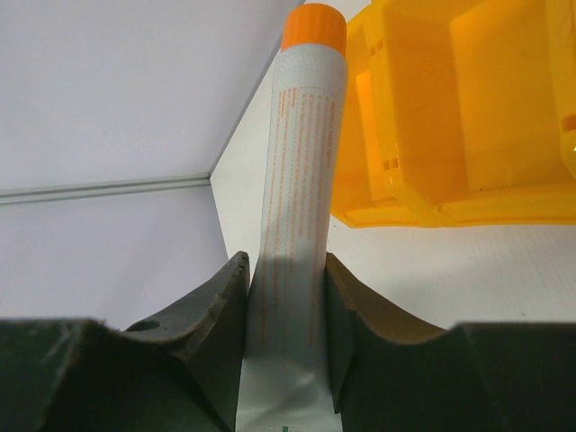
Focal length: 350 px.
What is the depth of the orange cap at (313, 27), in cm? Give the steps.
True span ≈ 2.4 cm
Edge pixels: (285, 25), (345, 30)
Apparent span = sqrt((345 - 285)^2 + (30 - 25)^2) = 60 px
Distance from the camera = focal length * true span / apparent span = 350 * 2.4 / 60 = 14.0 cm
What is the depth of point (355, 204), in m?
0.383
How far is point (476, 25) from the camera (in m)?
0.266
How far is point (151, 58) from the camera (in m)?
0.530
